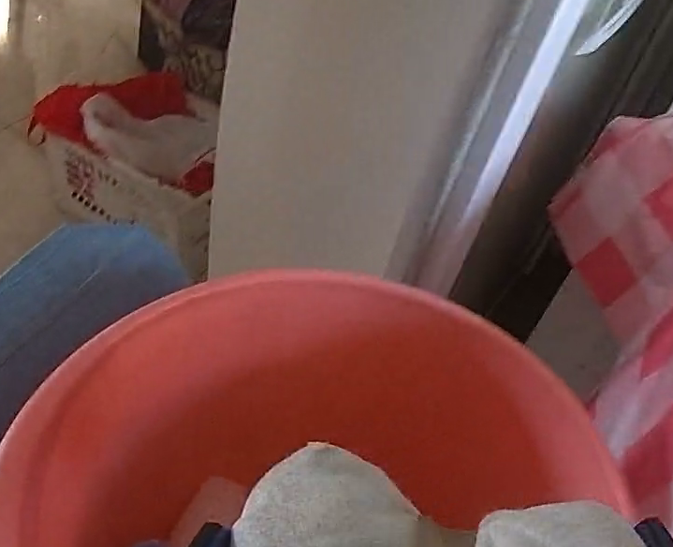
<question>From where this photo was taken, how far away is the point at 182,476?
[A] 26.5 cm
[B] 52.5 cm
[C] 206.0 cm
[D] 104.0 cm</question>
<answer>A</answer>
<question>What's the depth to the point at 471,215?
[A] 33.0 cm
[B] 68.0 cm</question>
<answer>A</answer>
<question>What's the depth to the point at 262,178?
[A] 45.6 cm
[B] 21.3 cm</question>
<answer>A</answer>
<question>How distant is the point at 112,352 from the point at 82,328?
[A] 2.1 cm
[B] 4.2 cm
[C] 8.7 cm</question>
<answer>C</answer>
